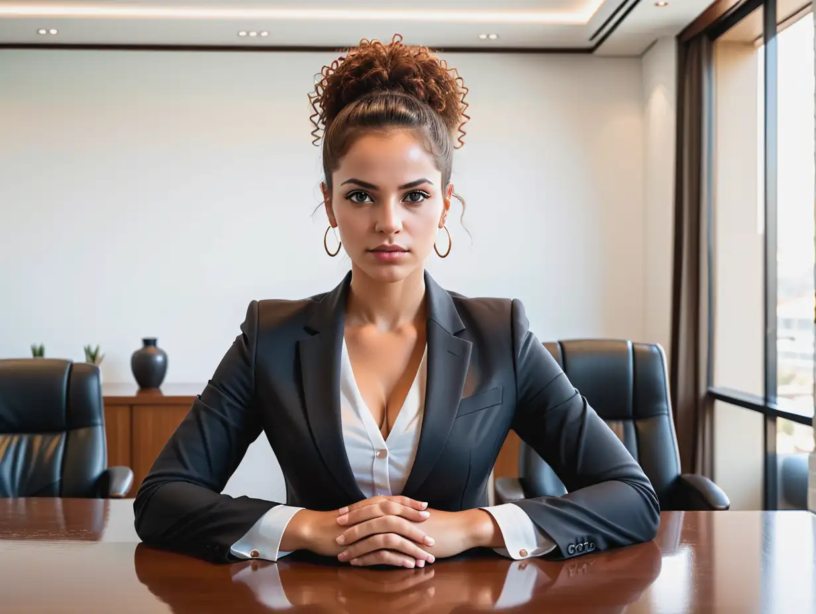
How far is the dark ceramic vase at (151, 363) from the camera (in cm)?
443.0
